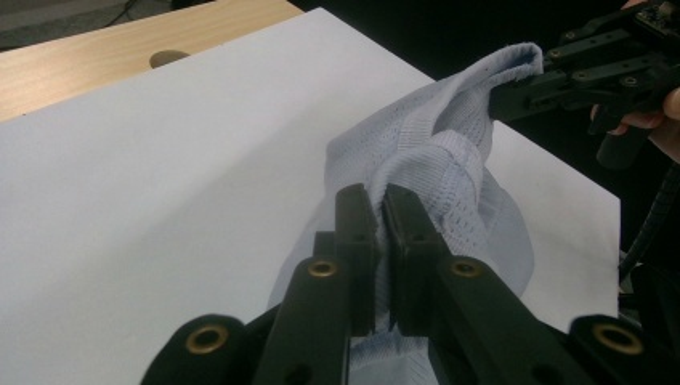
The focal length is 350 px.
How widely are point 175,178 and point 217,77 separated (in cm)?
13.8

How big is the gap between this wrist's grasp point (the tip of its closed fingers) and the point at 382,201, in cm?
0.6

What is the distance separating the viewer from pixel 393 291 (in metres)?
0.089

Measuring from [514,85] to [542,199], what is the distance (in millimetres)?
259

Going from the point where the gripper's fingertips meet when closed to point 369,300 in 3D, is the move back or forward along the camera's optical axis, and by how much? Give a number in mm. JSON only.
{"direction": "back", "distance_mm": 31}

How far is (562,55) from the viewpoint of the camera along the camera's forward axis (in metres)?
0.217

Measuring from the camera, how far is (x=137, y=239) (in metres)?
0.234

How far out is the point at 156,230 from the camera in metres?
0.242

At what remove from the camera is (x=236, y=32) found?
452 millimetres

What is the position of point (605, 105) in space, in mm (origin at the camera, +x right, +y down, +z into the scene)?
(151, -50, 196)

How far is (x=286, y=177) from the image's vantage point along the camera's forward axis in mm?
307

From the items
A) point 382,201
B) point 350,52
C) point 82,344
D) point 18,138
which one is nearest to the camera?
point 382,201

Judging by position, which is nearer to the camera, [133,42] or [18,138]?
[18,138]

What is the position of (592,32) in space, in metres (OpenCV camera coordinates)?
(0.163, -0.103, 0.222)

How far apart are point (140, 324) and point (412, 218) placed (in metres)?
0.192

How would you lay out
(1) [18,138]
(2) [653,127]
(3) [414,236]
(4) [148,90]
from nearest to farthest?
(3) [414,236]
(2) [653,127]
(1) [18,138]
(4) [148,90]

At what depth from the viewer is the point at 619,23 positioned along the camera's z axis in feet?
0.724

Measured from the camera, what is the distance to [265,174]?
30.2 centimetres

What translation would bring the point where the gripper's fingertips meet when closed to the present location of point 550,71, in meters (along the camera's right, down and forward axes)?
(0.114, -0.079, 0.089)

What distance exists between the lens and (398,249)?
8.3 centimetres

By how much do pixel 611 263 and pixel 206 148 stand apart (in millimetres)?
437

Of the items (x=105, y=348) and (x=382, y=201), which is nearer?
(x=382, y=201)

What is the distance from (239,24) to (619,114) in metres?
0.438

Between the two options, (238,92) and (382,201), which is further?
(238,92)

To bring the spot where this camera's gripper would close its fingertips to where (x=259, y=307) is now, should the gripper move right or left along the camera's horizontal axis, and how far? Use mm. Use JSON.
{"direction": "left", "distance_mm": 64}

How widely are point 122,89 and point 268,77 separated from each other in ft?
0.466

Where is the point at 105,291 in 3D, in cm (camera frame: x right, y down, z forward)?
(-14.2, 6.0, 20.9)
